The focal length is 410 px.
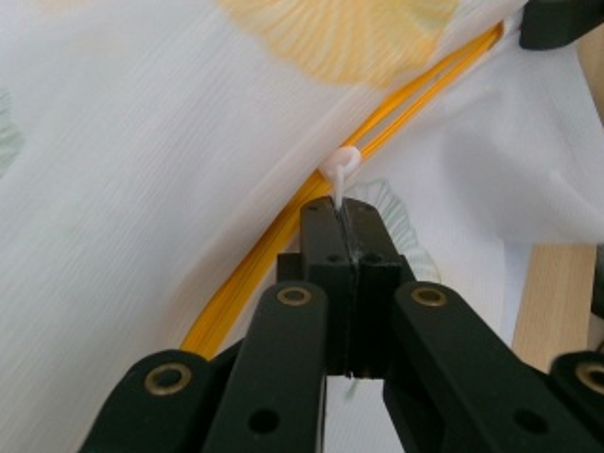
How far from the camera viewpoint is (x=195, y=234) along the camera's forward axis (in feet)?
0.323

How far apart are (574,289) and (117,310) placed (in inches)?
8.70

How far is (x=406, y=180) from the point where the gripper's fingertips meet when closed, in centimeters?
6.0

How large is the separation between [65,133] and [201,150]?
0.041 meters

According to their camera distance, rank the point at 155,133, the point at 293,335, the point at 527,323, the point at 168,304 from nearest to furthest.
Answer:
1. the point at 293,335
2. the point at 168,304
3. the point at 155,133
4. the point at 527,323

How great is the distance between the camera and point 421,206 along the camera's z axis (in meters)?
0.161

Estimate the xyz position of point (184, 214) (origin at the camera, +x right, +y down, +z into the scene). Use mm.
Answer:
(-28, -3, 98)

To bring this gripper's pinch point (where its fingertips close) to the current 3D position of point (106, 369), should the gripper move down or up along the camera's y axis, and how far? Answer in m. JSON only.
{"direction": "down", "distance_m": 0.033}

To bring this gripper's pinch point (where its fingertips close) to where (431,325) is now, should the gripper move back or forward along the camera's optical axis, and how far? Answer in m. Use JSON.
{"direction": "back", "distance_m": 0.048}

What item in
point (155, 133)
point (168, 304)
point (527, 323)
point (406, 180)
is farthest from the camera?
point (527, 323)

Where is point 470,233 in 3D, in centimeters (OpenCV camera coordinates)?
(7.0, 0.3, 17.0)

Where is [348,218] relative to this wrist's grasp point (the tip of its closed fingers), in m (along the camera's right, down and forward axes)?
(0.004, -0.004, -0.008)

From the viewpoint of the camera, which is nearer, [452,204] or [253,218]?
[253,218]

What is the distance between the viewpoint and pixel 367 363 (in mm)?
84

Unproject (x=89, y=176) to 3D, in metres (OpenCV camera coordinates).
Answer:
(-0.057, -0.014, 0.109)

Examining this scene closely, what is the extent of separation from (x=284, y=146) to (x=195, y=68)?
1.22 inches

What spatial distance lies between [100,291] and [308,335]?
0.213 ft

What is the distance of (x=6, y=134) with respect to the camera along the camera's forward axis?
10.4 cm

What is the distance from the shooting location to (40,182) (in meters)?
0.105

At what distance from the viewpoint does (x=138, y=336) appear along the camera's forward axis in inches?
4.09

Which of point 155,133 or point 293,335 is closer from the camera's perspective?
point 293,335

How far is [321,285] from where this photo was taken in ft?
0.271

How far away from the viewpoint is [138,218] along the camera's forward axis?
0.360 ft

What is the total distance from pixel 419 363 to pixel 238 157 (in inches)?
2.76

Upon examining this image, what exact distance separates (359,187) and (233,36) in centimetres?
6.3

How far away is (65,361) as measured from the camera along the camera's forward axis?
0.097 meters
